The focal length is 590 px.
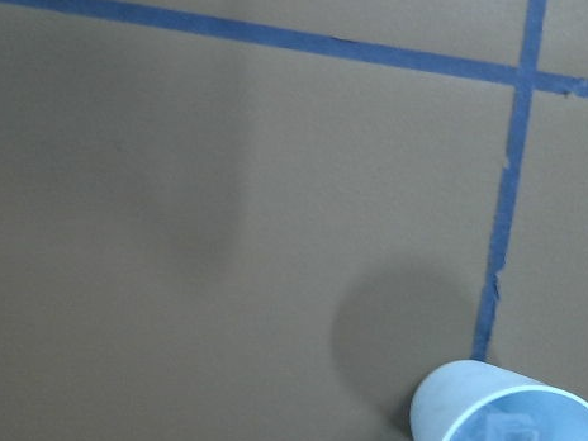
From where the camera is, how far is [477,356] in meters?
0.297

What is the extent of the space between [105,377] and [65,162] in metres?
0.107

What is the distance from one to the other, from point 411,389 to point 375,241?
78 millimetres

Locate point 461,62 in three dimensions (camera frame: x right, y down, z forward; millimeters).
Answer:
(84, -79, 294)

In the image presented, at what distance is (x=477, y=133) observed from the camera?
11.62 inches

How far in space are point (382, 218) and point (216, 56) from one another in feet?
0.375

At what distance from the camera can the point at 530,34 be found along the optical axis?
0.967 ft

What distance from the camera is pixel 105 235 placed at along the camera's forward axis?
293mm

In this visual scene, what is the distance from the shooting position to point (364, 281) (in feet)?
0.969

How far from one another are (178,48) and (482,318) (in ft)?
0.666

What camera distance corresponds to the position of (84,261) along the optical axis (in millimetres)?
293

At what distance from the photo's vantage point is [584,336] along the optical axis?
29.8 centimetres

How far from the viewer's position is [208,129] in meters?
0.293

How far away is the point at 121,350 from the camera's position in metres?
0.294

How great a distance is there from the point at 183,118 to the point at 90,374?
5.28 inches

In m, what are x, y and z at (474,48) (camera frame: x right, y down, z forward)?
(0.091, -0.086, 0.294)

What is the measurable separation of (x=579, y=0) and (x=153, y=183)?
233 millimetres

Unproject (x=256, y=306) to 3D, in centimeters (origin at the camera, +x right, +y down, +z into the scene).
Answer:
(-1.9, 4.3, 29.5)
